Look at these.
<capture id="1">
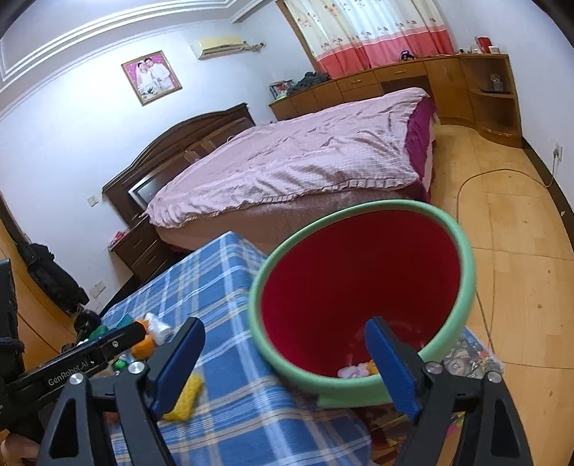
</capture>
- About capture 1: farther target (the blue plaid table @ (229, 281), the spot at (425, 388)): the blue plaid table @ (229, 281)
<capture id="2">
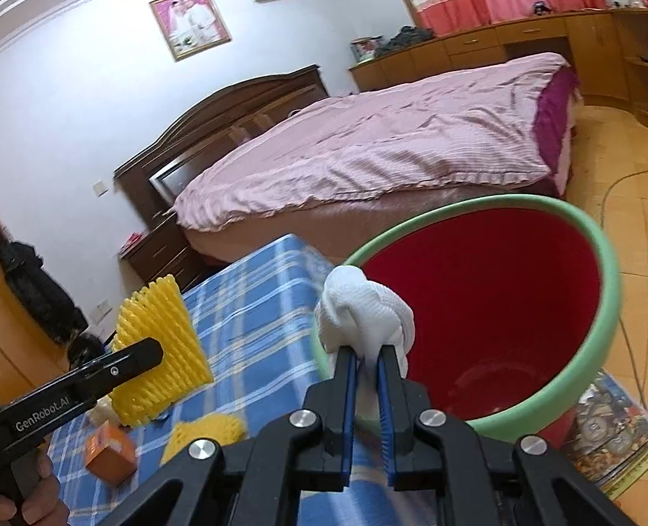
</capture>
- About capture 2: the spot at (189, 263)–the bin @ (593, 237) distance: 2.102 m
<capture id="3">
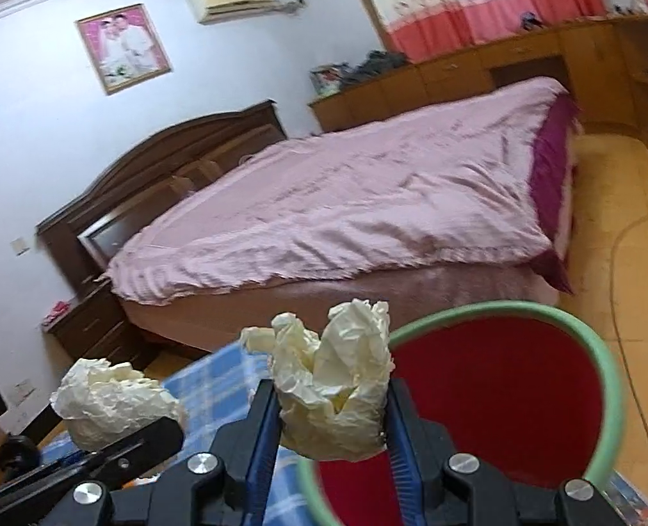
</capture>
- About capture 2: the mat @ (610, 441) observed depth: 0.226 m
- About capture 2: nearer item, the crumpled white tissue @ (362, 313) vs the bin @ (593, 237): the crumpled white tissue
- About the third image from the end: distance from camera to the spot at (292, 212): 0.786 m
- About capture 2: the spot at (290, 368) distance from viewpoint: 0.275 m
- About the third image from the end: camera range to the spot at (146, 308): 0.414 m
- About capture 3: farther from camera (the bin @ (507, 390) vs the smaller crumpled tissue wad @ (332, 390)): the bin
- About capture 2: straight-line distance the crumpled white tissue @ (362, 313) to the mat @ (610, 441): 0.373 m
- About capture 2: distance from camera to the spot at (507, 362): 0.369 m
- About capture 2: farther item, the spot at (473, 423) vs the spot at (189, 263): the spot at (189, 263)
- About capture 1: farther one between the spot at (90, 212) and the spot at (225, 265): the spot at (90, 212)
